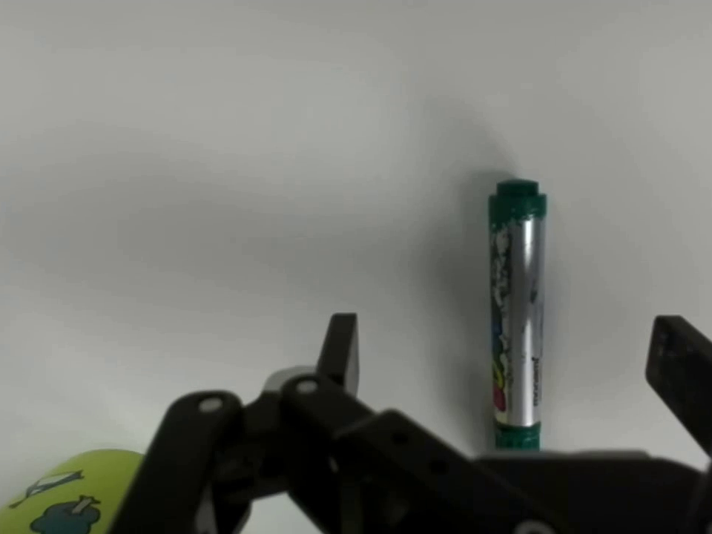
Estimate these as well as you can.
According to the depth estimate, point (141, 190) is 216 millimeters from the camera.
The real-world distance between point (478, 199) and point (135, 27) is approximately 139 millimeters.
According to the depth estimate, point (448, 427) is 215 millimeters from the camera.
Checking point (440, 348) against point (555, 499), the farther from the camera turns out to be point (440, 348).
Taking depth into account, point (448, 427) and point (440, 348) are 34 millimeters apart.
